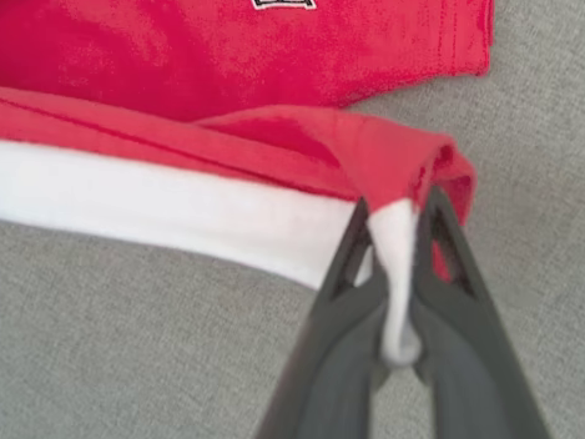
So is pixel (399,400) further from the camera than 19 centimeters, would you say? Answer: yes
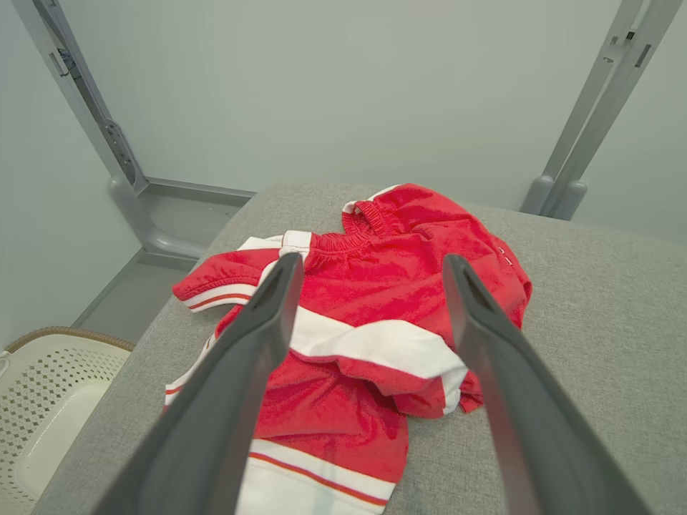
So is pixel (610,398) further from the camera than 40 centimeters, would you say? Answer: no
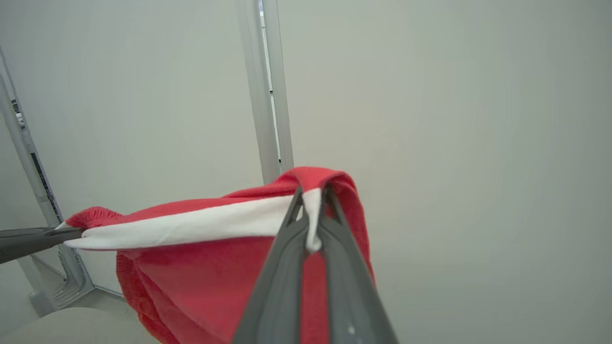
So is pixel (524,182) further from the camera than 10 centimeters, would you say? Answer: yes
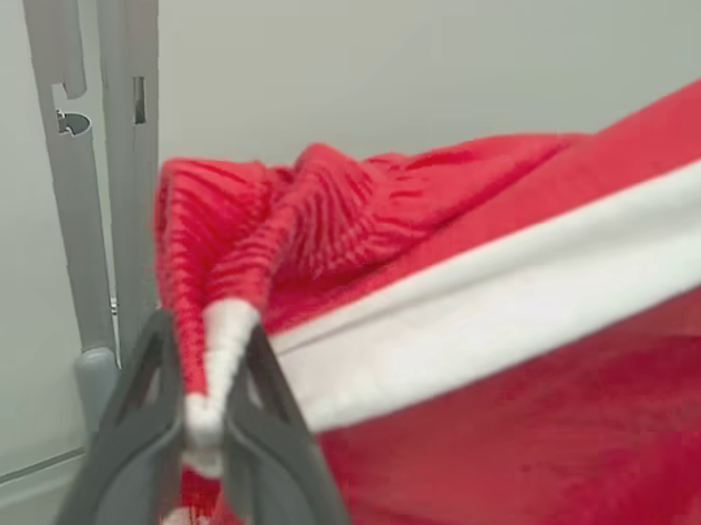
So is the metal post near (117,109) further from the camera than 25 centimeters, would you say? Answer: yes
